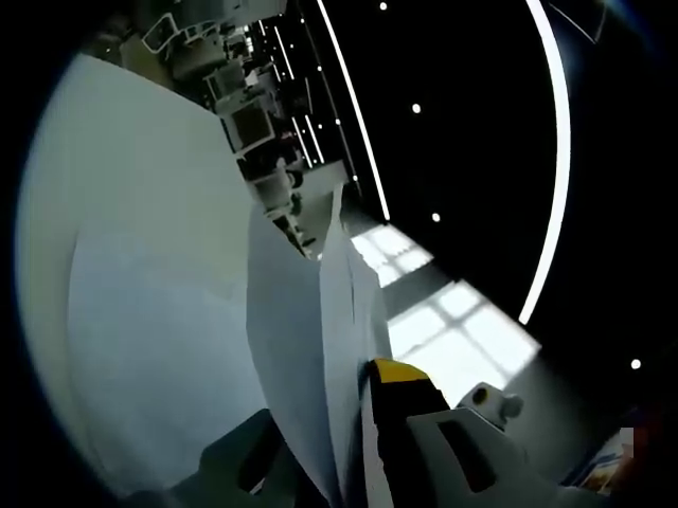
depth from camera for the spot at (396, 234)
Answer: 4.71 meters
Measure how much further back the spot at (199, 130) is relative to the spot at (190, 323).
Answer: 0.20 meters
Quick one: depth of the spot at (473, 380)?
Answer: 2.03 meters
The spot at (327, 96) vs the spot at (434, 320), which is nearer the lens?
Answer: the spot at (434, 320)
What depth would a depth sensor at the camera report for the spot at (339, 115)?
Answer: 4.61 meters
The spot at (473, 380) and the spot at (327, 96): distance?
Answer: 6.33 meters
